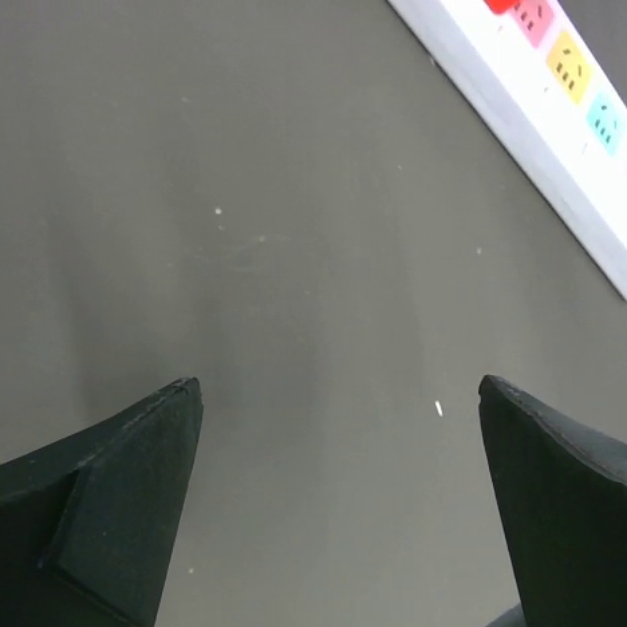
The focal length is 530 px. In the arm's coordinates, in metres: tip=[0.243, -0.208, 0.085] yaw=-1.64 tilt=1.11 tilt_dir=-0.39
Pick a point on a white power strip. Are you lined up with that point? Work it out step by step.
White power strip: at (520, 63)
Where the gripper would land if it went straight down: (242, 392)
Offset right in the picture ≈ 0.134 m
Offset up in the picture ≈ 0.172 m
Picture right, in the arm's axes = (cos(yaw), sin(yaw)) = (cos(-1.64), sin(-1.64)) = (-0.069, -0.998)
Picture up, in the arm's axes = (-sin(yaw), cos(yaw)) = (0.998, -0.069)
Move = offset right × picture right + offset up × picture up = 0.134 × (-0.069, -0.998) + 0.172 × (0.998, -0.069) = (0.162, -0.146) m
Target = tip + move = (0.243, -0.208) + (0.162, -0.146) = (0.405, -0.354) m
Length of the move = √(0.162² + (-0.146)²) = 0.218 m
Lined up (within 0.02 m)? 0.218 ≥ 0.02, so no
